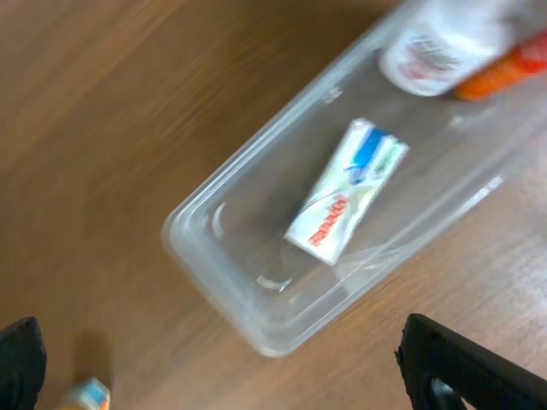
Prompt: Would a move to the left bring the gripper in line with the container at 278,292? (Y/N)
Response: N

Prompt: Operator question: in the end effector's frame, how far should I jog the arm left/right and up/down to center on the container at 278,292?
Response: To center the container at 278,292 on the tool axis, the gripper moves 2.1 in to the right and 6.4 in down.

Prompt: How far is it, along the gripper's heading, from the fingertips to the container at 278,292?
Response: Projected onto the approach axis, the distance from the fingertips to the container at 278,292 comes to 8.6 in.

